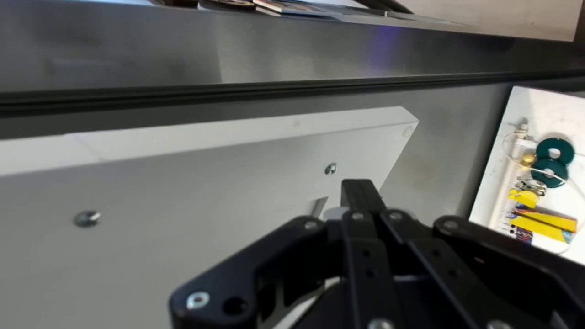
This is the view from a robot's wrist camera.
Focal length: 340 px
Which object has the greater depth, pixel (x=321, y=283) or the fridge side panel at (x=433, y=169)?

The fridge side panel at (x=433, y=169) is more distant.

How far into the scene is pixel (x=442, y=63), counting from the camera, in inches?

Maybe 19.6 in.

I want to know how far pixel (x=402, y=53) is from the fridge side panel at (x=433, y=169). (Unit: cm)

Approximately 26.1 cm.

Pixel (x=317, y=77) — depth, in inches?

Looks like 15.0 in.

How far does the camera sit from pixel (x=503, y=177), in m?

Looks like 0.666 m.

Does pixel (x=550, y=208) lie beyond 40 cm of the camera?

yes

